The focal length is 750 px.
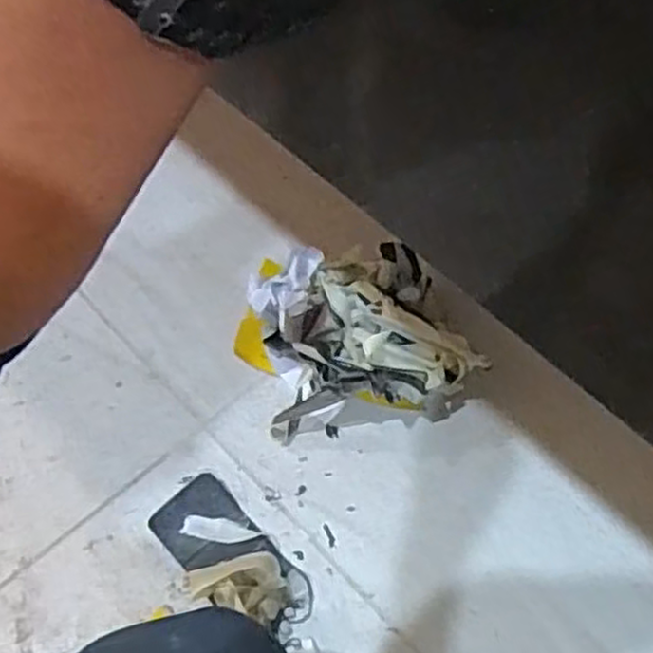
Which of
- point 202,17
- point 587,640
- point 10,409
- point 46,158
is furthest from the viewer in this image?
point 10,409

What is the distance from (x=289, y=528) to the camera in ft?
2.910

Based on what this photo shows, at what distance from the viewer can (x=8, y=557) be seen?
87.0 centimetres

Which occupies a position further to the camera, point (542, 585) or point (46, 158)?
point (542, 585)

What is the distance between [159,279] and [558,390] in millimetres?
570

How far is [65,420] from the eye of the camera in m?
0.967

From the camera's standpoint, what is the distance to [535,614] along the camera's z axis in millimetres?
824

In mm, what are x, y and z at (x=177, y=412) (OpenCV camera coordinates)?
(-191, 110, 973)

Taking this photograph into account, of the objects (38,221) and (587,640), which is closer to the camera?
(38,221)

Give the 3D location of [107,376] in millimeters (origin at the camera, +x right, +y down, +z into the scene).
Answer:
(-286, 66, 999)

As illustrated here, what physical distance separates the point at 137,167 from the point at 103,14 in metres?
0.050

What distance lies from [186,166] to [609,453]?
28.59 inches

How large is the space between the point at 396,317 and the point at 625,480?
358mm

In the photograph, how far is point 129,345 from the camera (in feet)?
3.348

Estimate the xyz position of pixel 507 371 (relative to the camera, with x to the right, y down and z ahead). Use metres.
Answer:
(0.236, 0.059, 0.976)

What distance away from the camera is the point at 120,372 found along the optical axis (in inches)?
39.43

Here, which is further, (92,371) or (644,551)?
(92,371)

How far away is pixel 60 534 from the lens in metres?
0.885

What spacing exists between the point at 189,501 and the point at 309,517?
5.63 inches

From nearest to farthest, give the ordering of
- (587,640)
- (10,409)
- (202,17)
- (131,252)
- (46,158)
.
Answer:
(202,17) < (46,158) < (587,640) < (10,409) < (131,252)

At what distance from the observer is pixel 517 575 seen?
2.771 feet

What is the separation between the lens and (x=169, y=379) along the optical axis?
1.000 meters

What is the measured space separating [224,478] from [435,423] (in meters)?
0.272
